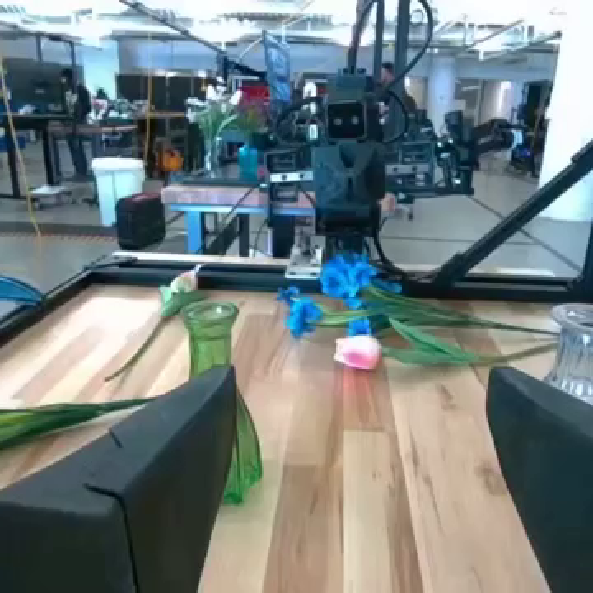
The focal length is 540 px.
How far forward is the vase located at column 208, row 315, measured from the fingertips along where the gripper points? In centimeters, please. 22.5 centimeters
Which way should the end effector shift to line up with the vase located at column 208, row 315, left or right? Left
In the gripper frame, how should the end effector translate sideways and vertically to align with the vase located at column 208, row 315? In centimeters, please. 8.3 centimeters left; 7.0 centimeters down
